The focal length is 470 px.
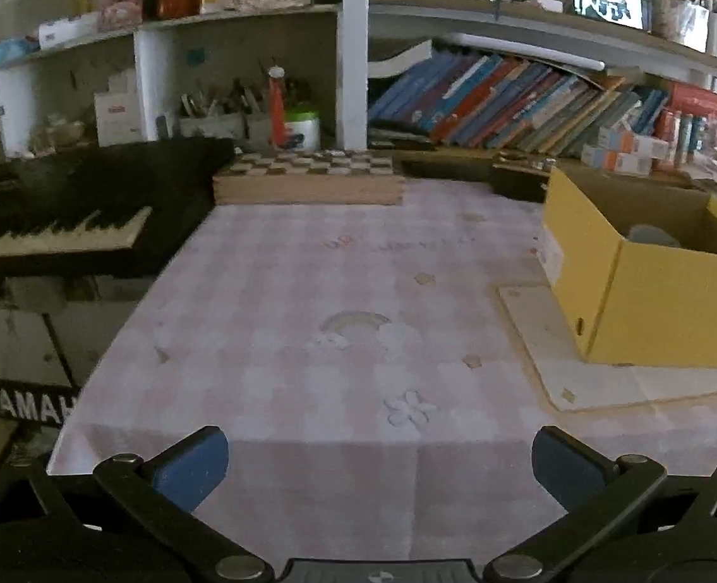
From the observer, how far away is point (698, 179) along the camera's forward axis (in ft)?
2.325

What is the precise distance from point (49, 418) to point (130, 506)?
1.069 metres

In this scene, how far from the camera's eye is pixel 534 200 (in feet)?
2.398

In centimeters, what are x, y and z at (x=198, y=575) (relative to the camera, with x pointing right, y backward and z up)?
(-2.4, -5.7, -4.1)

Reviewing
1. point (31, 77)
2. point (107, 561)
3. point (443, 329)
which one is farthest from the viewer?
point (31, 77)

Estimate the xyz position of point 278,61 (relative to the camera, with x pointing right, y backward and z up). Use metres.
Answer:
(-0.181, -0.956, 0.511)

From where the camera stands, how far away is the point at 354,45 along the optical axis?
0.708m

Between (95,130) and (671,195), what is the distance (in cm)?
111.4

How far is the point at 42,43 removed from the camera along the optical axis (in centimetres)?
72.9

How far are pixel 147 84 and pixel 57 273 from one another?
17.84 inches

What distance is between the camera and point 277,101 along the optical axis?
778 mm

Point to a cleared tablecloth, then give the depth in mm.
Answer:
(333,290), 480 mm

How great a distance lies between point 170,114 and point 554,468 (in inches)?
39.65

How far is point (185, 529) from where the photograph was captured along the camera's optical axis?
0.221 ft

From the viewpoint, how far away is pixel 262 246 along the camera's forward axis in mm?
572

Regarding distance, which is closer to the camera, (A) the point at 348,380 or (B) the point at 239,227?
(A) the point at 348,380

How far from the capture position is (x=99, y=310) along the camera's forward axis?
3.480 feet

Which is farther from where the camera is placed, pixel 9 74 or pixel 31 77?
pixel 31 77
